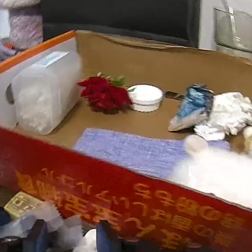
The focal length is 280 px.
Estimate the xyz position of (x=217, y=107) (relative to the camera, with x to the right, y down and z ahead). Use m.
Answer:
(0.097, -0.021, 0.288)

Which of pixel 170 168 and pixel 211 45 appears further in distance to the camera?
pixel 211 45

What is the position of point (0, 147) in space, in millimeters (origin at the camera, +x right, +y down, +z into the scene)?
(-88, 14, 184)

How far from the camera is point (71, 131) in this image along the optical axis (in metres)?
0.29

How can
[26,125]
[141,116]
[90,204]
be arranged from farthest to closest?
1. [141,116]
2. [26,125]
3. [90,204]

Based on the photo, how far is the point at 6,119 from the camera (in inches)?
10.97

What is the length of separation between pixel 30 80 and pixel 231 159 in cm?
20.5

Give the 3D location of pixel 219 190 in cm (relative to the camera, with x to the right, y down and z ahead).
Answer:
(5.6, 3.6, 15.8)

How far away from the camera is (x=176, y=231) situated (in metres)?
0.15

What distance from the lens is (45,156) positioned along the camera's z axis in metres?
0.17

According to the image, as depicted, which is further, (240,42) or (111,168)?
(240,42)

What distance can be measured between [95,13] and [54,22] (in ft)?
0.27

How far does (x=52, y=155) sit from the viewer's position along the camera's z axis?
0.16m

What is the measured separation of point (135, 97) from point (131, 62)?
0.218ft

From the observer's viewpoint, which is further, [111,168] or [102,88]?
[102,88]

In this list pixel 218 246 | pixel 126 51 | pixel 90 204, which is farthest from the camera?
pixel 126 51

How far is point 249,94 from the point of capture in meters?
0.31

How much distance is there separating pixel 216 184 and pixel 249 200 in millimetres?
23

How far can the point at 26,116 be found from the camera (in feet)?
0.93

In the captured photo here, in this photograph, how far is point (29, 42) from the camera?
536mm

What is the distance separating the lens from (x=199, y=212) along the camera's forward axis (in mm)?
135

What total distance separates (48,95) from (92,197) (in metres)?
0.14

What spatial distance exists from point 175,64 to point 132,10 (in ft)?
0.40
